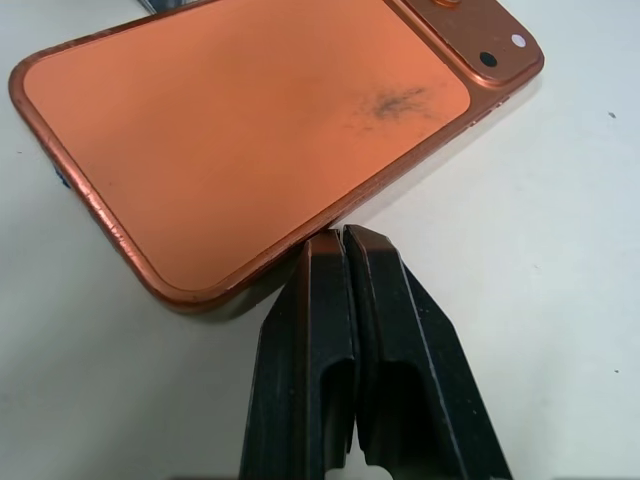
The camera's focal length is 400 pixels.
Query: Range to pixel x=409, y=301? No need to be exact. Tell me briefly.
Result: Close to 6 cm.
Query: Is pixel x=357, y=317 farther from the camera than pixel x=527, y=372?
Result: No
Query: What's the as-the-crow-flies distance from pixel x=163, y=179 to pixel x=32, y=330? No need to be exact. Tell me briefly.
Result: Straight line: 5 cm.
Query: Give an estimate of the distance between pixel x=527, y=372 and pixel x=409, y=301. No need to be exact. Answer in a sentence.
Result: My estimate is 7 cm.
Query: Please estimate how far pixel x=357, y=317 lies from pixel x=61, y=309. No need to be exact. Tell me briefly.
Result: About 7 cm apart.
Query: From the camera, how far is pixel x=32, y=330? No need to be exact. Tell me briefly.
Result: Somewhere near 9 cm.
